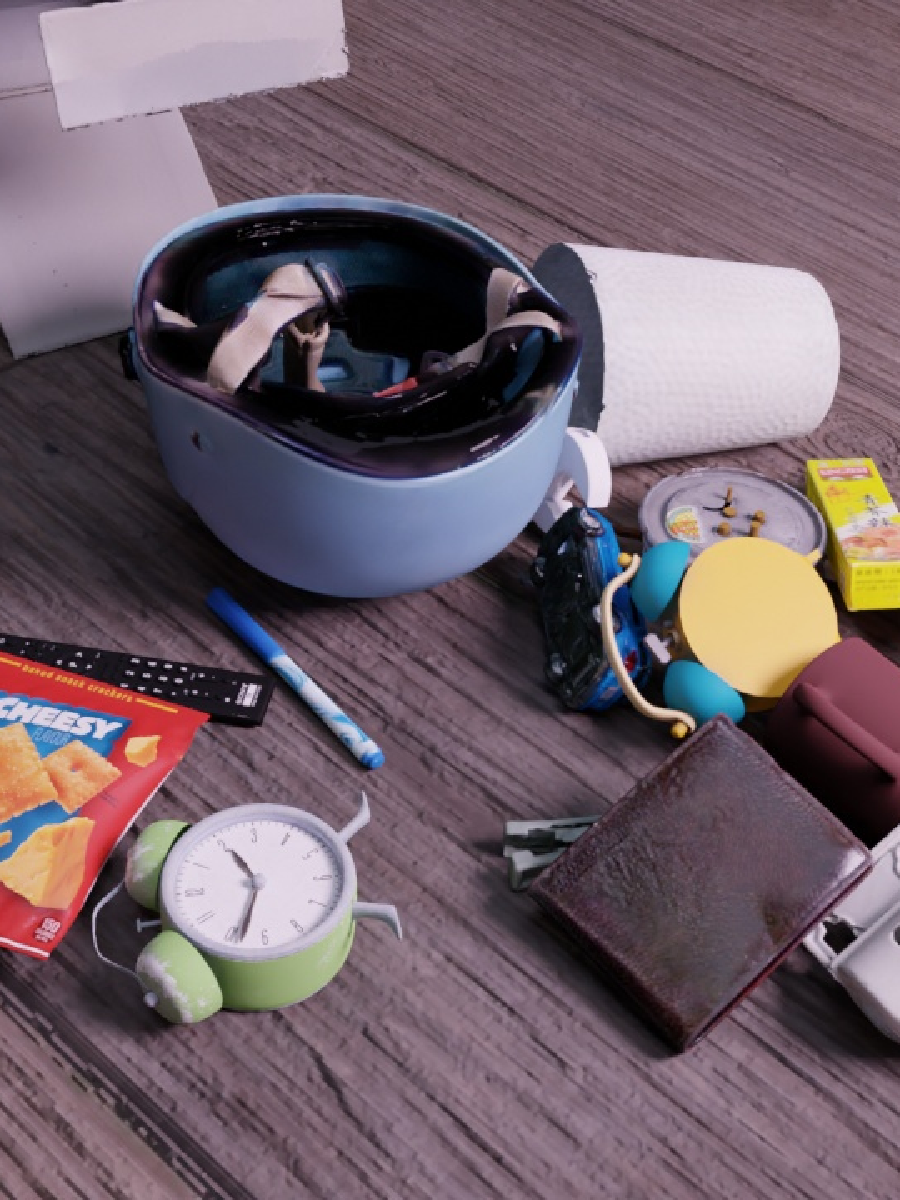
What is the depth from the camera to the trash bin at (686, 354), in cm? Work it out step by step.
Edges: (534, 263), (831, 406)
Physical size parallel to the image plane ≈ 19.9 cm
Apparent size = sqrt((831 - 534)^2 + (406 - 263)^2) = 330 px
Focal length ≈ 1530 px
Distance = focal length * physical size / apparent size = 1530 * 19.9 / 330 = 92.3 cm
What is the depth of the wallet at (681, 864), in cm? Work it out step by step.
Edges: (602, 970), (801, 785)
Physical size parallel to the image plane ≈ 11.9 cm
Apparent size = sqrt((801 - 602)^2 + (970 - 785)^2) = 272 px
Distance = focal length * physical size / apparent size = 1530 * 11.9 / 272 = 66.9 cm
